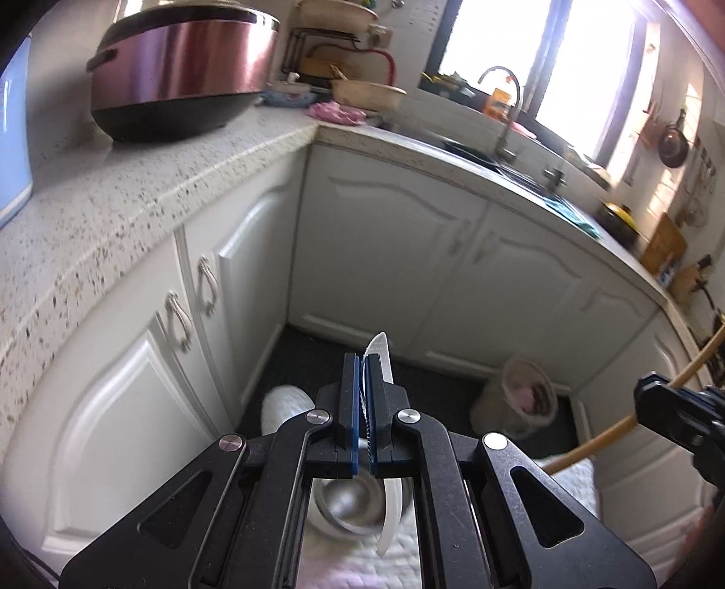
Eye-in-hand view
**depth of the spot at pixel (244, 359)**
From where the picture was taken, the spot at pixel (244, 359) is about 24.9 inches away.

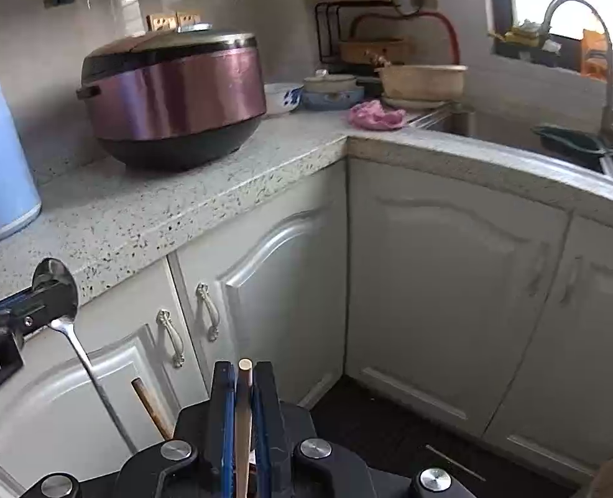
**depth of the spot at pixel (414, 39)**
From where the picture was taken, the spot at pixel (414, 39) is about 41.5 inches away.

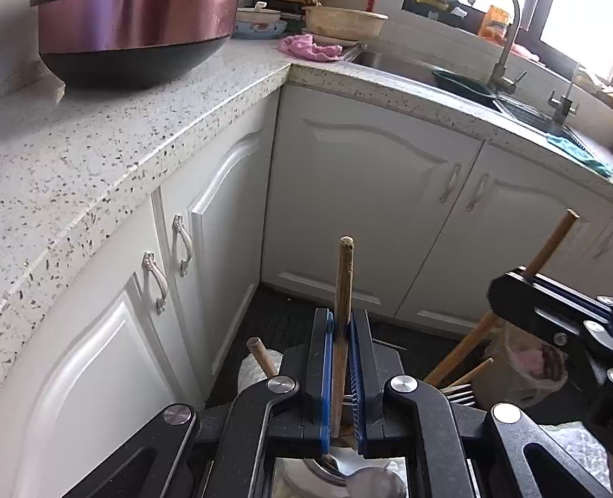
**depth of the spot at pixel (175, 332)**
From where the picture was taken, the spot at pixel (175, 332) is about 19.6 inches away.

